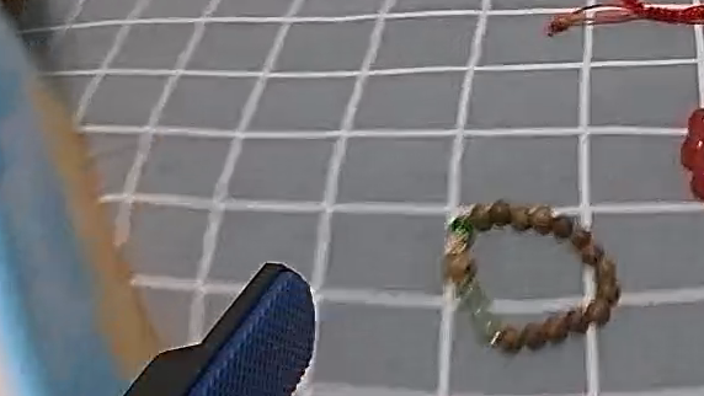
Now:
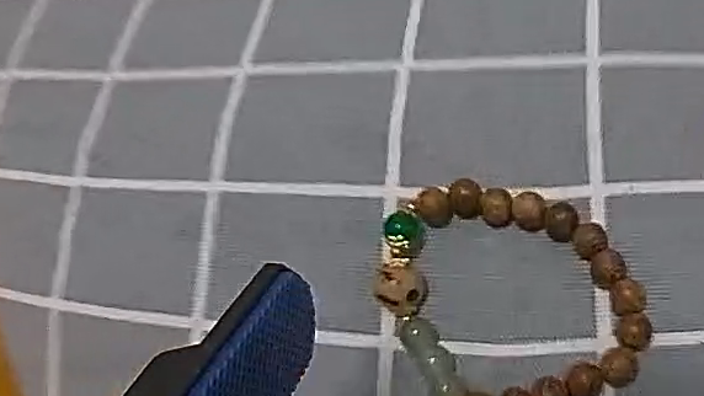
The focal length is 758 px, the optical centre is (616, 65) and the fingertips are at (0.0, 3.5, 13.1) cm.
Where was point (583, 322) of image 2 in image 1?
[576, 286]
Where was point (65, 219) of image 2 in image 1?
[208, 229]
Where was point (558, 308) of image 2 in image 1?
[560, 278]
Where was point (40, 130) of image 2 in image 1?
[181, 170]
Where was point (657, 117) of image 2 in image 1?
[625, 165]
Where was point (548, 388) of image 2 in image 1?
[554, 324]
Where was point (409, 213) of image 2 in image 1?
[464, 221]
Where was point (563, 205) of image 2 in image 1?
[563, 217]
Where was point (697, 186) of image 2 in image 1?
[649, 207]
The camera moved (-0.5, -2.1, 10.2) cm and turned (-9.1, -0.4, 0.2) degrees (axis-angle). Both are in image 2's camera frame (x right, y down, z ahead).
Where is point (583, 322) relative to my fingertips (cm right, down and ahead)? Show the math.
Match in image 1: (576, 286)
Lens distortion: small
Corrected for the turn = (576, 286) rotated by (9.1, 0.4, -0.2) degrees = (583, 160)
Disparity in y = 160 - 322 = -162 px
Pixels from centre = 160 - 65 = 95 px
Depth = (focal length * move down - pixels from centre * move ahead) / disparity = (758 * (-2.1) - 95 * 10.2) / (-162) = (-1591.8 - 969) / (-162) = -2560.8 / (-162) = 15.8 cm
Right of the camera ≈ -0.7 cm
Down from the camera ≈ 5.6 cm
Offset = (right, down, depth) - fingertips = (-0.7, 5.6, 15.8) - (0.0, 3.5, 13.1) = (-0.7, 2.1, 2.7) cm
Between the fingers? no
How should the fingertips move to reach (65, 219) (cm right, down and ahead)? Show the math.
Match in image 1: (208, 229)
Lens distortion: too large to triangulate
Depth ≈ 16.8 cm
Right of the camera ≈ -15.4 cm
Down from the camera ≈ 4.3 cm
Offset = (right, down, depth) - fingertips = (-15.4, 4.3, 16.8) - (0.0, 3.5, 13.1) = (-15.4, 0.8, 3.7) cm
Between the fingers? no
